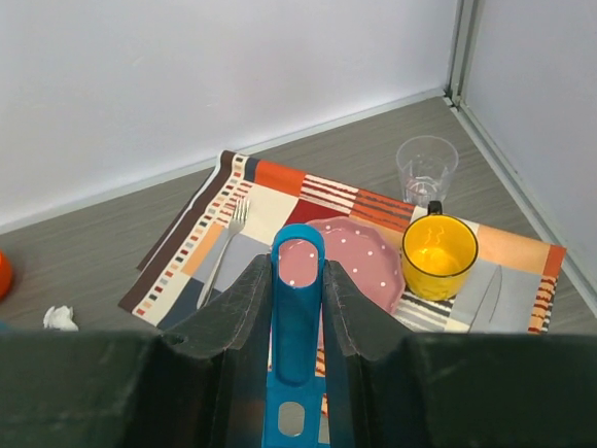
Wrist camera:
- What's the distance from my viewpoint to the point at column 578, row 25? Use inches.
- 16.9 inches
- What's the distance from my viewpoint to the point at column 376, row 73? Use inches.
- 28.0 inches
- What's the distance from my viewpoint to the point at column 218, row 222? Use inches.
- 26.4 inches
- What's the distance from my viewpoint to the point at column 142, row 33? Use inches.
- 22.2 inches
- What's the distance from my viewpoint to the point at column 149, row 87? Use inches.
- 24.9 inches
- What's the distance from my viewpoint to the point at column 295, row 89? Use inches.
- 27.4 inches
